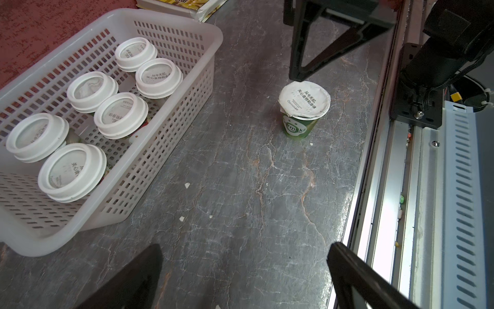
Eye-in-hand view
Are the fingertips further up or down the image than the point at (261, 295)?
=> up
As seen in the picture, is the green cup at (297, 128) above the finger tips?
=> yes
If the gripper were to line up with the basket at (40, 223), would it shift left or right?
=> left
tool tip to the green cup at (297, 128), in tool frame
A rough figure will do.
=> right 0.08m, up 0.00m, forward 0.19m
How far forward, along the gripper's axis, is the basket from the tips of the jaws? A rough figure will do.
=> about 0.07m
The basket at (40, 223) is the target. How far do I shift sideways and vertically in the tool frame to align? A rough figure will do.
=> left 0.22m, down 0.06m
